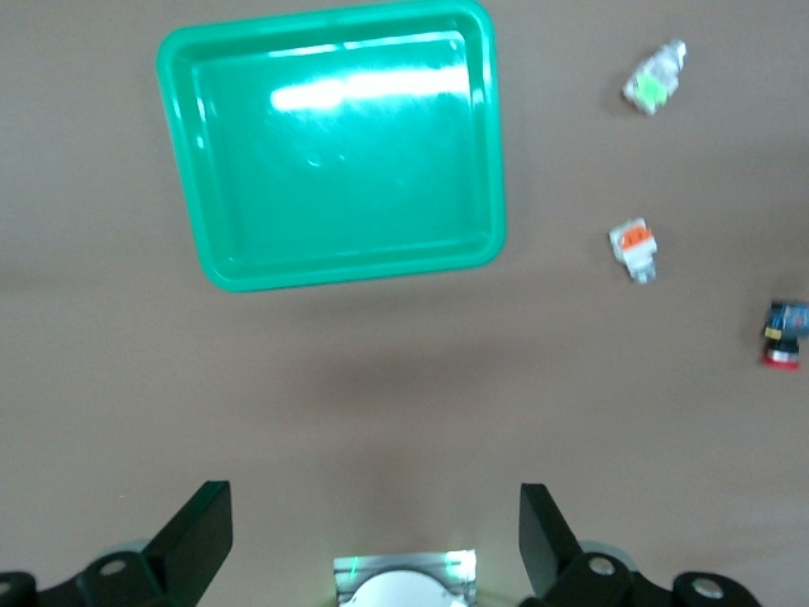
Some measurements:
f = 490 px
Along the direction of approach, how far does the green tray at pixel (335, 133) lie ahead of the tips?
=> 0.375 metres
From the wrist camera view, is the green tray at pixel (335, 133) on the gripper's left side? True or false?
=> True
